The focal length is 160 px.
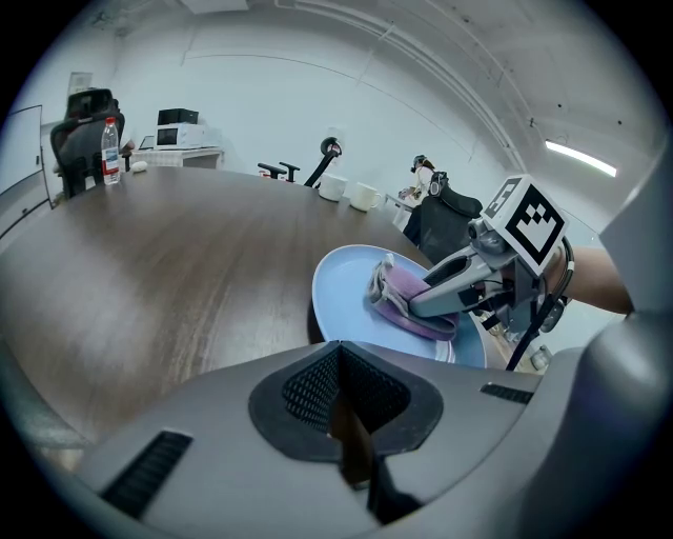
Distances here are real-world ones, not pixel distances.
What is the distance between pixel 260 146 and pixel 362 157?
1578 millimetres

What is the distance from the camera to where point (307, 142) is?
2.005 metres

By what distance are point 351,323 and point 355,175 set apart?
8.833ft

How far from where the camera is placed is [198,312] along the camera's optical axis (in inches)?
4.81

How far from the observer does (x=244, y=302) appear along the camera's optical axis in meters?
0.151

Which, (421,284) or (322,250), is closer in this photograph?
(421,284)

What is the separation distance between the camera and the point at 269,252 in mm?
230

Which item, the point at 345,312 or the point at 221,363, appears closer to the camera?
the point at 221,363

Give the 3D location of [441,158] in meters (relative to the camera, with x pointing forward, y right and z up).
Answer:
(2.351, 1.956, 2.043)

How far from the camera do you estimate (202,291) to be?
140mm

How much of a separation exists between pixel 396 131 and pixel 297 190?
2.666 meters

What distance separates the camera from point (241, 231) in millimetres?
248

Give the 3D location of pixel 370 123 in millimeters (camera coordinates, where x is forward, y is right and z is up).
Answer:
(1947, 513, 2211)

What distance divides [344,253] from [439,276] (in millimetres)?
143

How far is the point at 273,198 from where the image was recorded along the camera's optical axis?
41.8 centimetres

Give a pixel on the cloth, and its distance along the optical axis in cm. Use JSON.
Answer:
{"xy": [405, 300], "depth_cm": 18.3}

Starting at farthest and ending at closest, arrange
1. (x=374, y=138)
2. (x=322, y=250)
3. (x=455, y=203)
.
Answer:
(x=374, y=138) > (x=455, y=203) > (x=322, y=250)

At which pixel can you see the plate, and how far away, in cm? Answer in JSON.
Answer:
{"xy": [342, 295], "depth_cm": 19.8}

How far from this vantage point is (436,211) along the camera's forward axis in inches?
30.64
